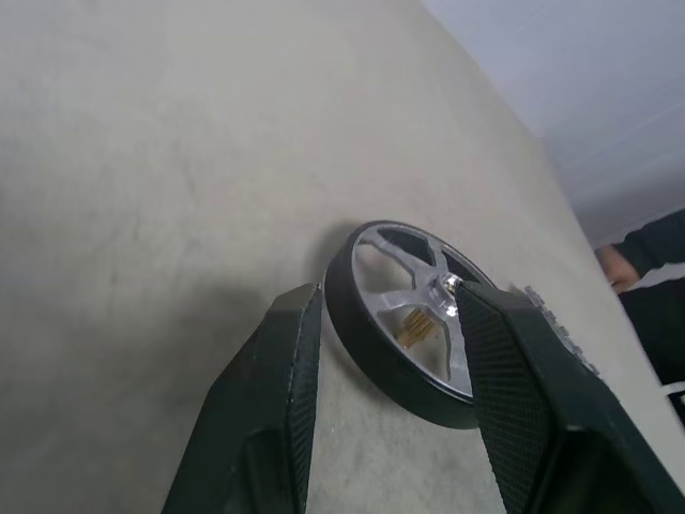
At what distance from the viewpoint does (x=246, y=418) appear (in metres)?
0.061

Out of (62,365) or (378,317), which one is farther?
(378,317)

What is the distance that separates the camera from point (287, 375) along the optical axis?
66 mm

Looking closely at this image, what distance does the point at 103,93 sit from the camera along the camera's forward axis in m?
0.125

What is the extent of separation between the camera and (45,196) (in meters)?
0.099

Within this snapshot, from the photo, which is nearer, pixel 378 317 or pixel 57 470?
pixel 57 470

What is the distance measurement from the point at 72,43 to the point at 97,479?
0.122 metres

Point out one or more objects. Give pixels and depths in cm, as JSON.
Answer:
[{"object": "rotor", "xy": [401, 321], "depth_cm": 17.7}]

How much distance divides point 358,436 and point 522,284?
9.02 inches

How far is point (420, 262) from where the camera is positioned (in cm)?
18.2

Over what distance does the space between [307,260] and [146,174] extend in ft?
0.194

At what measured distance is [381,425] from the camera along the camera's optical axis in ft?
0.438

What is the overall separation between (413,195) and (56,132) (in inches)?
7.14

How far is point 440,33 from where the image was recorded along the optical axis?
609 millimetres

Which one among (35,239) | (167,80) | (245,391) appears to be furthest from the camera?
(167,80)

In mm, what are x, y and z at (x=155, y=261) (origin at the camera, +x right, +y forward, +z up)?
(-49, 110, -1)

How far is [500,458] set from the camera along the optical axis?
7.7 centimetres

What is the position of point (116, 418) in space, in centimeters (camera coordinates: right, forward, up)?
(-4.7, 8.6, -3.3)
